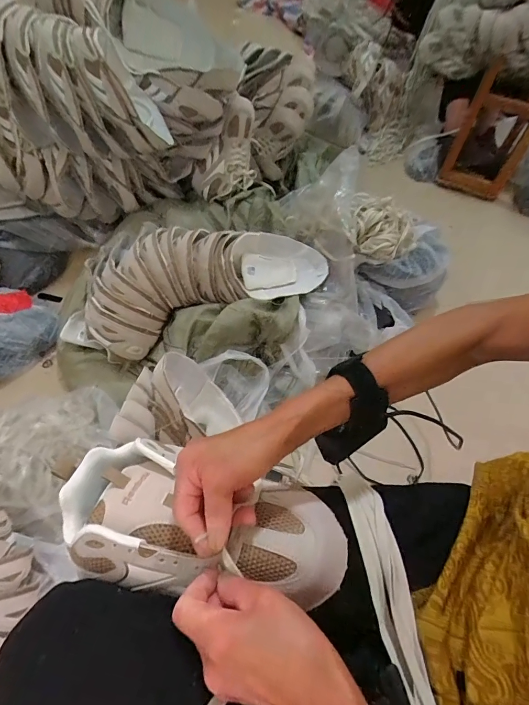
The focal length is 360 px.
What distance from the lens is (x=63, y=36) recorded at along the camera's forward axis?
67.1 cm

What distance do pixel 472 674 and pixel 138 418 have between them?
0.482 meters

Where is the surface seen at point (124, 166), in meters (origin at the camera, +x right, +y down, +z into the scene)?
(-0.332, -0.442, 0.860)

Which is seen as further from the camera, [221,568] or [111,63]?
[111,63]

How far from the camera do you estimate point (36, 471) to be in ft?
2.040

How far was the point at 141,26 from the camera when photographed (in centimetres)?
80.1

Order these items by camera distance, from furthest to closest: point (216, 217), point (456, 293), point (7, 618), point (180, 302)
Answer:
point (456, 293), point (216, 217), point (180, 302), point (7, 618)

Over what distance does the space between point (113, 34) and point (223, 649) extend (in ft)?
3.509

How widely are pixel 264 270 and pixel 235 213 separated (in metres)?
0.222

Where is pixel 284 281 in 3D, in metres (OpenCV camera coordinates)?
(0.047, -0.167, 0.852)

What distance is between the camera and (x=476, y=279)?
1.296 metres

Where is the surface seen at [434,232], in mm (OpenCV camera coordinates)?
(407, -287, 865)

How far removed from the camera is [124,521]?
29.4 cm

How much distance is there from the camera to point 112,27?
771mm

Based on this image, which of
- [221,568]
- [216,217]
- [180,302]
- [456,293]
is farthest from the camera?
[456,293]

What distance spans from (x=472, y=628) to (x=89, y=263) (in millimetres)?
819

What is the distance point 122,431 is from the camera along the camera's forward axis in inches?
21.83

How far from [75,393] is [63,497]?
0.453 meters

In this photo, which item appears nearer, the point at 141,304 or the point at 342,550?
the point at 342,550

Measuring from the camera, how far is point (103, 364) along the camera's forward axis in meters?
0.731

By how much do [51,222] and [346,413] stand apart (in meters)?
0.971

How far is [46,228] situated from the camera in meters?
0.927
